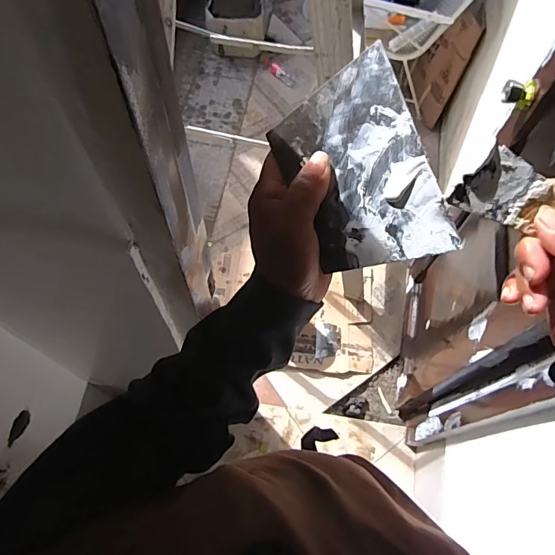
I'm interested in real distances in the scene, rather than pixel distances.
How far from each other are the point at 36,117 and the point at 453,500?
129.2cm

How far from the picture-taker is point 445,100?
7.443 ft

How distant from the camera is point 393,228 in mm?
313

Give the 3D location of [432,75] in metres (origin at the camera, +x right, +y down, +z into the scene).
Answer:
(0.821, -1.071, 2.339)

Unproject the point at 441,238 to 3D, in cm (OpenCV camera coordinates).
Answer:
(11.3, -2.7, 30.4)

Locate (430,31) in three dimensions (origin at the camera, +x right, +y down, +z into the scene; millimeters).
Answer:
(714, -1147, 2063)

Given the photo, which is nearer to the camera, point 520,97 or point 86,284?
point 86,284

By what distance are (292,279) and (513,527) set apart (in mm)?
1024

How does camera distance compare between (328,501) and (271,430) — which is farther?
(271,430)

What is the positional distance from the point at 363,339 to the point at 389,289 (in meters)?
0.283

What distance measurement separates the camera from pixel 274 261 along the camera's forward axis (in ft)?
1.063

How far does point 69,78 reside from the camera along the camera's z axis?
0.938 ft

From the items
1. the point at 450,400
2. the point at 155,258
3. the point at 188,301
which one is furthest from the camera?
the point at 450,400

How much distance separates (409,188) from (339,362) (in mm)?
1571

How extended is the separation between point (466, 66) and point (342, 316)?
1344mm

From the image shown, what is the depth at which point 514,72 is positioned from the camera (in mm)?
1673

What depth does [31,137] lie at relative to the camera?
0.516 metres

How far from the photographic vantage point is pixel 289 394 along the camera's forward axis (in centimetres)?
175.7

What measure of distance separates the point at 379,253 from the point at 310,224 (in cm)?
5.4

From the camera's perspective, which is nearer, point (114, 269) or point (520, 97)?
point (114, 269)

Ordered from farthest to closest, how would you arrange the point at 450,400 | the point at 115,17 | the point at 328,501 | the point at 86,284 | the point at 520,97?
the point at 450,400 → the point at 520,97 → the point at 86,284 → the point at 328,501 → the point at 115,17

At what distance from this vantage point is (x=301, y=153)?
1.066 feet

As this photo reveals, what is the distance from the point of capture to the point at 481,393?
3.600ft
